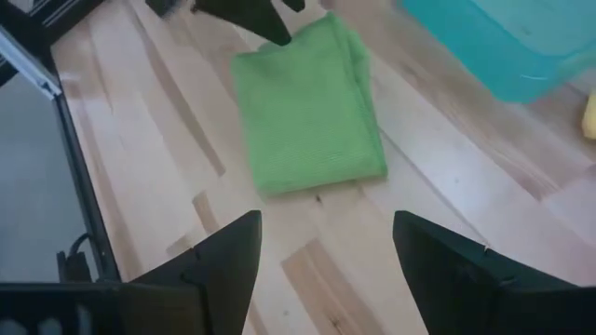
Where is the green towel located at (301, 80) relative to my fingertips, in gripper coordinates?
left 1.0 centimetres, then up 3.5 centimetres, then forward 18.5 centimetres
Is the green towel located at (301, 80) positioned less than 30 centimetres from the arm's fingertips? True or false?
true
